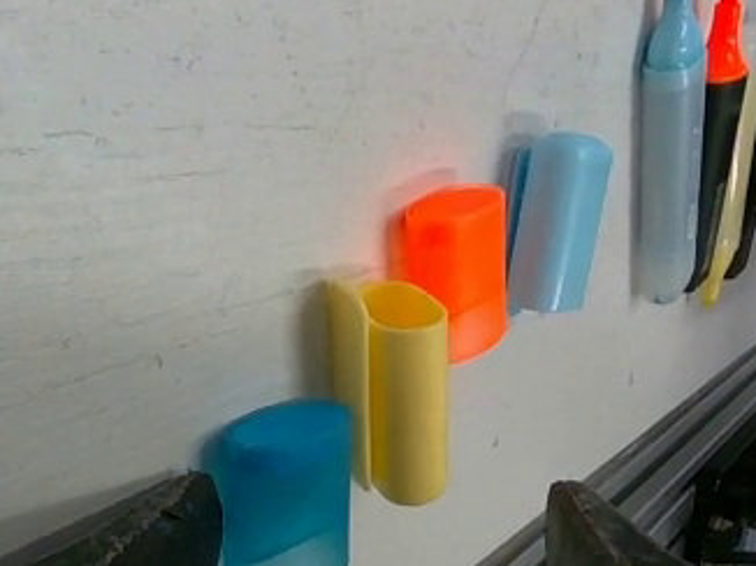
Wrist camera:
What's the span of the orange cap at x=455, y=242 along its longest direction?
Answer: 3.5 cm.
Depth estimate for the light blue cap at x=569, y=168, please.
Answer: Looks like 20.2 cm.
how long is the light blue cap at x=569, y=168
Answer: around 4.0 cm
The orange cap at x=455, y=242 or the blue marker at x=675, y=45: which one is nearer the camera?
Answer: The orange cap, it seems.
